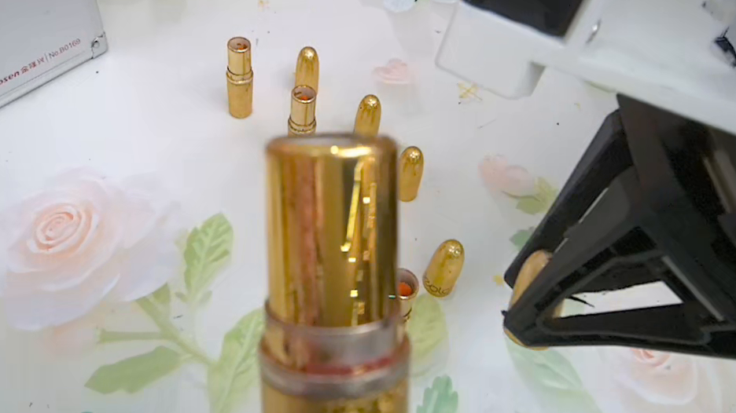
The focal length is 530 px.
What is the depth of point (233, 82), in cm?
39.0
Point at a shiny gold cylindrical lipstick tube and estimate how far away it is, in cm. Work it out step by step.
Location: (313, 238)
Endpoints: (263, 391), (407, 391)
Span in pixels = 407 − 263 = 144 px
Actual span ≈ 1.7 cm
Distance from the camera = focal length × actual span / span in pixels = 530 × 1.7 / 144 = 6.3 cm
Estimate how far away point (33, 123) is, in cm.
38.8
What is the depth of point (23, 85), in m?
0.397
